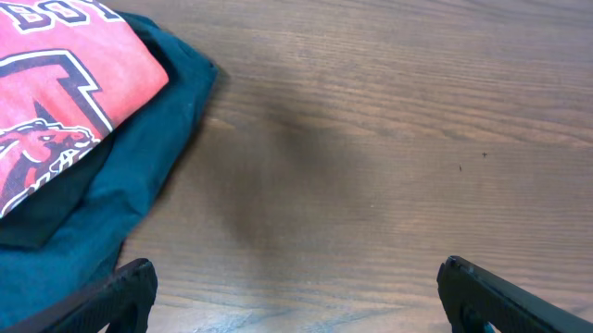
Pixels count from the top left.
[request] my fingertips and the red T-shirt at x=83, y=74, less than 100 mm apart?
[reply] nope
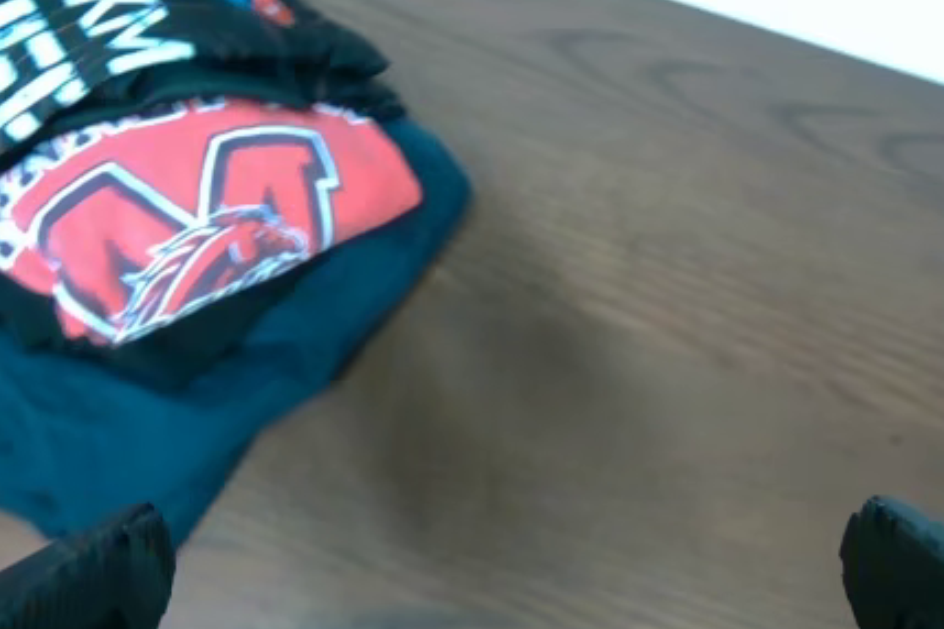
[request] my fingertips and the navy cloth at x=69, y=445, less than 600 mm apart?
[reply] yep
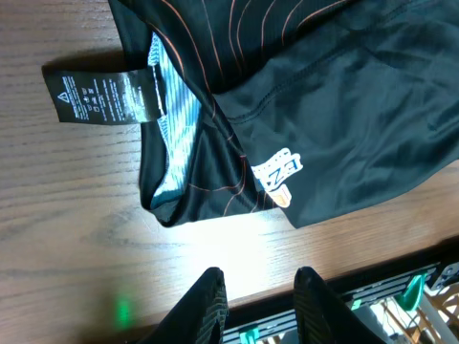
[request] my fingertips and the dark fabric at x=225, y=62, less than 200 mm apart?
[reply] yep
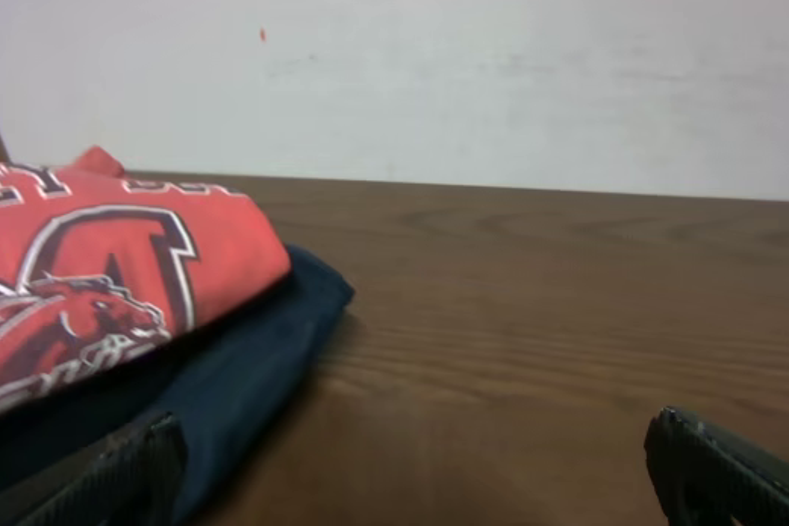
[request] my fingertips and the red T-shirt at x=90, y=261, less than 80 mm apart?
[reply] nope
